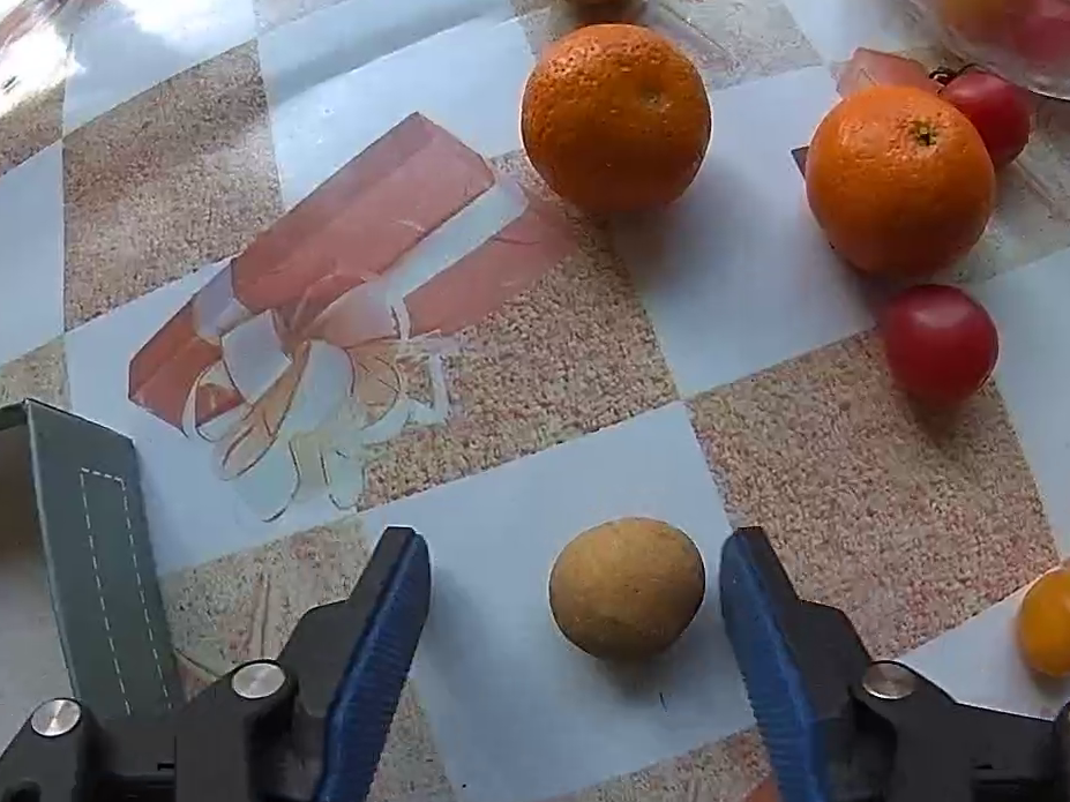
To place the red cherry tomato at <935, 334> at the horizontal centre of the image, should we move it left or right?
left
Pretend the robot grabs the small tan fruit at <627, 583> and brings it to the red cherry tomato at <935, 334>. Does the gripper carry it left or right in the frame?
right
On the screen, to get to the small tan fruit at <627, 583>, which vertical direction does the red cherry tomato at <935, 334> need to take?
down
